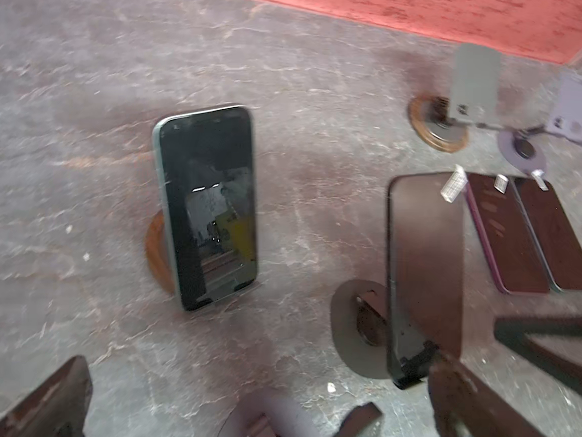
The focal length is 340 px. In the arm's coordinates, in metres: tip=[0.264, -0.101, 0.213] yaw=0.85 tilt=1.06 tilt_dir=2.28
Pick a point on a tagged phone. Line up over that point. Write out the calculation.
Tagged phone: at (200, 143)
Where the gripper would land: (190, 401)
Gap right in the image ≈ -0.018 m (measured in the arm's xy plane; from this camera angle, the point appears right of the landing spot)
Gap up in the image ≈ 0.134 m
Image right, in the arm's axes = (cos(yaw), sin(yaw)) = (cos(0.85), sin(0.85)) = (0.660, 0.751)
Image up, in the arm's axes = (-sin(yaw), cos(yaw)) = (-0.751, 0.660)
Move = gap right × image right + gap up × image up = -0.018 × (0.660, 0.751) + 0.134 × (-0.751, 0.660) = (-0.113, 0.075) m
Goal = tip + move = (0.264, -0.101) + (-0.113, 0.075) = (0.151, -0.026) m
Length of the move = √((-0.113)² + 0.075²) = 0.136 m
Lined up before moving (within 0.02 m)? 0.136 ≥ 0.02, so no
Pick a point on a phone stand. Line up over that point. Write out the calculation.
Phone stand: at (157, 254)
Where the gripper would land: (190, 401)
Gap right in the image ≈ -0.039 m
Gap up in the image ≈ 0.102 m
Image right, in the arm's axes = (cos(yaw), sin(yaw)) = (cos(0.85), sin(0.85)) = (0.660, 0.751)
Image up, in the arm's axes = (-sin(yaw), cos(yaw)) = (-0.751, 0.660)
Move = gap right × image right + gap up × image up = -0.039 × (0.660, 0.751) + 0.102 × (-0.751, 0.660) = (-0.102, 0.038) m
Goal = tip + move = (0.264, -0.101) + (-0.102, 0.038) = (0.162, -0.063) m
Length of the move = √((-0.102)² + 0.038²) = 0.109 m
Lined up before moving (within 0.02 m)? 0.109 ≥ 0.02, so no
